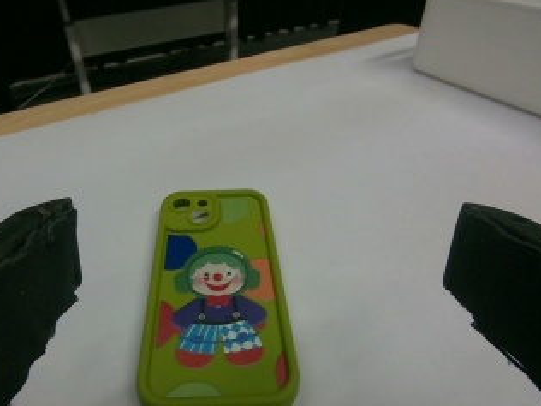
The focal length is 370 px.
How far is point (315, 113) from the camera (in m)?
0.38
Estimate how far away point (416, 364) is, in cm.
18.5
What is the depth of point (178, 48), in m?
2.18
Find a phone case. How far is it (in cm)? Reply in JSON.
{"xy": [218, 352], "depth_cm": 18.0}
